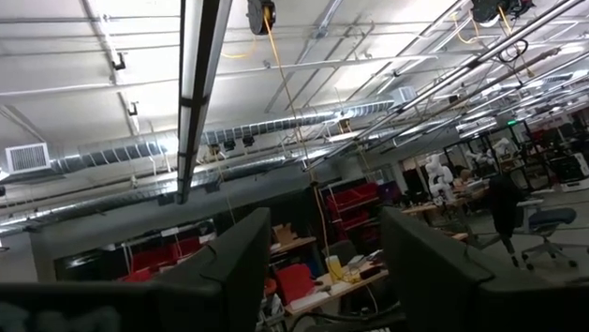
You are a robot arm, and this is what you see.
The z-distance from the camera to the surface at (88,271) is four hundred fifty centimetres.
Taking depth into account, the surface at (536,214) and the surface at (88,271) are five hundred ninety-nine centimetres apart.
The camera is separated from the surface at (279,25) by two hundred eighty-six centimetres.
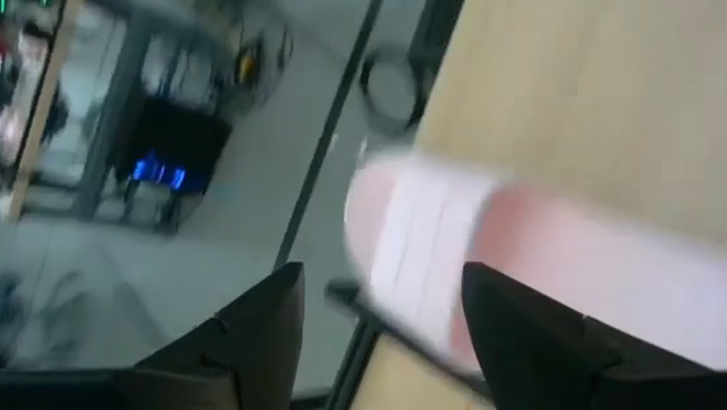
The z-distance from the camera to the surface at (397,377) is forty-two centimetres.
Taking depth into account, the surface at (119,304) and the surface at (397,377) are three hundred four centimetres apart.
The camera is separated from the surface at (339,295) by thirty-eight centimetres.
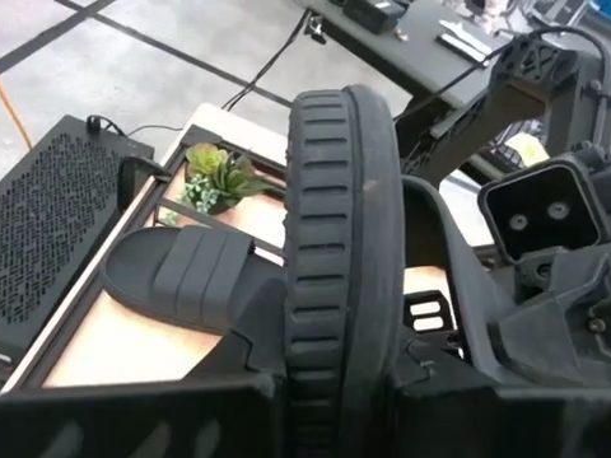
The z-distance from the camera to the surface at (233,271) is thirty-six centimetres.
Taking depth into account, the surface at (463,59) and the surface at (544,201) are one hundred two centimetres apart.
The camera is separated from the surface at (348,358) by seven centimetres.
